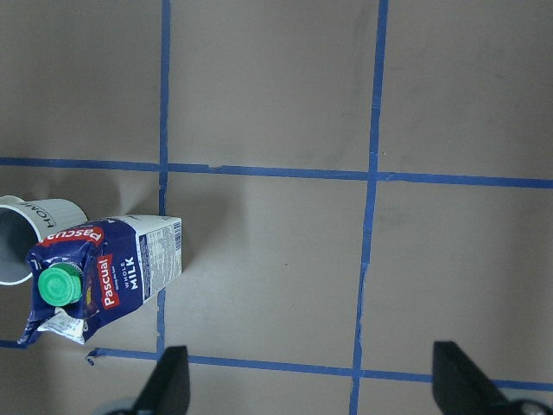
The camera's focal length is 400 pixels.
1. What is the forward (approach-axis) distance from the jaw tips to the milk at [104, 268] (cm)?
Approx. 17.0 cm
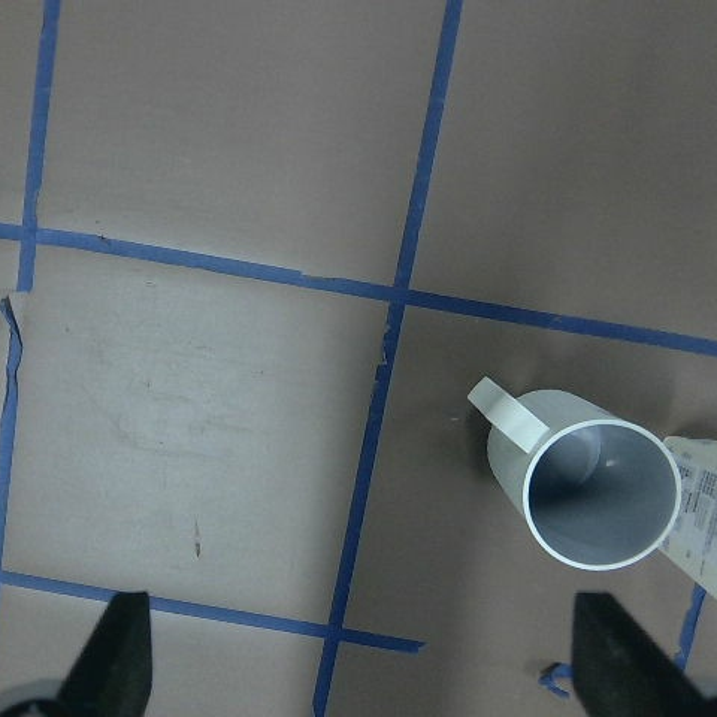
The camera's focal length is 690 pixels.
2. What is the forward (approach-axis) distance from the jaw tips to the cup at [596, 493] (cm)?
Approx. 27.5 cm
